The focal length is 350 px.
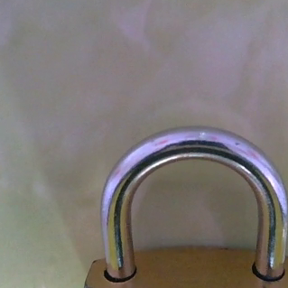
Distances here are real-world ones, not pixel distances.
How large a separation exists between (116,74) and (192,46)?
16 mm

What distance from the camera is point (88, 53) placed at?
72mm

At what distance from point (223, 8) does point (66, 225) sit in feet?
0.198

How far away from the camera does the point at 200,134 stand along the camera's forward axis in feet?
0.215

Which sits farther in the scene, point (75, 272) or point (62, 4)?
point (75, 272)

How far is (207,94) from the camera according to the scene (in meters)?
0.072

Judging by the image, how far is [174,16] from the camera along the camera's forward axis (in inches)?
2.66

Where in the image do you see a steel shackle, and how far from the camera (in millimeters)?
[193, 155], 66 millimeters

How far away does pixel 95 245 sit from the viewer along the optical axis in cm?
8.9

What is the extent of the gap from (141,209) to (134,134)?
0.019 m

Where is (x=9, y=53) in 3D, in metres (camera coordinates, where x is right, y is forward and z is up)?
(-0.026, 0.075, 0.018)

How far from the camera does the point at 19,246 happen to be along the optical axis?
92mm

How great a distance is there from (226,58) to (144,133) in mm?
23

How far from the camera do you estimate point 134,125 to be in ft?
0.250

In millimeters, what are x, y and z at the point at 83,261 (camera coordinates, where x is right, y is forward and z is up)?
(-15, 91, -30)

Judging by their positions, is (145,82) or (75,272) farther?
(75,272)

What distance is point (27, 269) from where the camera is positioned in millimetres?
94
